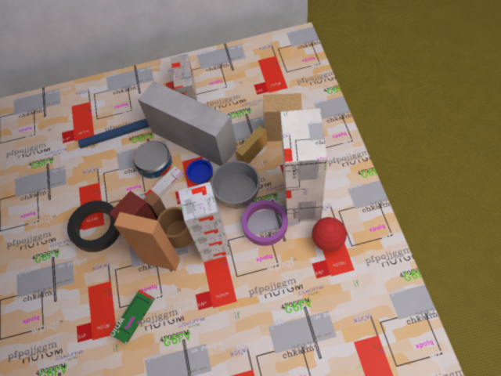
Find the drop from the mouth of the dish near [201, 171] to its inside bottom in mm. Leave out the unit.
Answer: 12
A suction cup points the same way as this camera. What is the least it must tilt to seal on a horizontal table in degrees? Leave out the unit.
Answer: 29
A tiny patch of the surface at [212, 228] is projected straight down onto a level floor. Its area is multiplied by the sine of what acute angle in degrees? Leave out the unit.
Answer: 0
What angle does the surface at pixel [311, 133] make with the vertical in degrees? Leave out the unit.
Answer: 90
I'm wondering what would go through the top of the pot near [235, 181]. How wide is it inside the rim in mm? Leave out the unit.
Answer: 97
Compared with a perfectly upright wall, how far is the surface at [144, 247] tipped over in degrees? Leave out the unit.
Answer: 0
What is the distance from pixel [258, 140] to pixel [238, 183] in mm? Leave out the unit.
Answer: 106
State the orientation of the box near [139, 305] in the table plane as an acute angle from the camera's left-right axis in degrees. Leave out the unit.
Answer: 61
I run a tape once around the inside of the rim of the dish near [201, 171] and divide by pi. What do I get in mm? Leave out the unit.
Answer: 51
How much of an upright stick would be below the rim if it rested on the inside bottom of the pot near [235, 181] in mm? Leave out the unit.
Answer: 38
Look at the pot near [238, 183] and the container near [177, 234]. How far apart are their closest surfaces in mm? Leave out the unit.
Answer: 70
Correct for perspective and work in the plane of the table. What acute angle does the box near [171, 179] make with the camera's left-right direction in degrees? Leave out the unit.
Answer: 48
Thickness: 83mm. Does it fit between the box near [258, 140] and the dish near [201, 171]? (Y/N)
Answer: N
